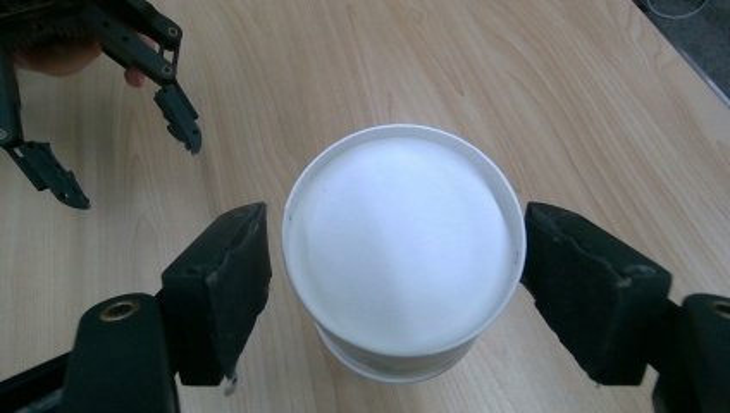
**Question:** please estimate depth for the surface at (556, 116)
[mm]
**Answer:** 306 mm

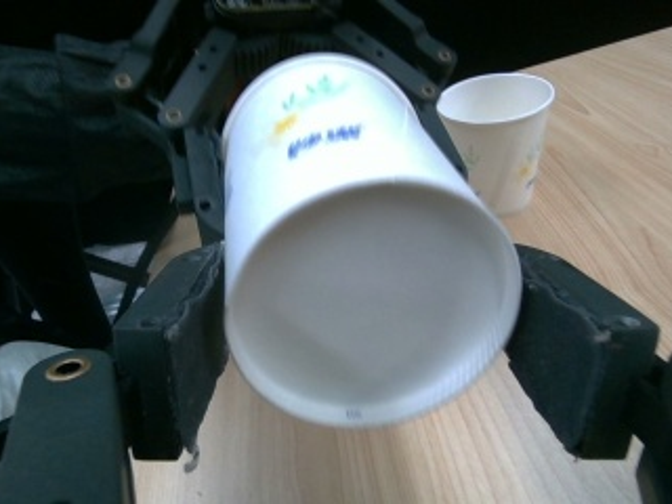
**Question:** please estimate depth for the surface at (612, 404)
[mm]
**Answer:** 70 mm

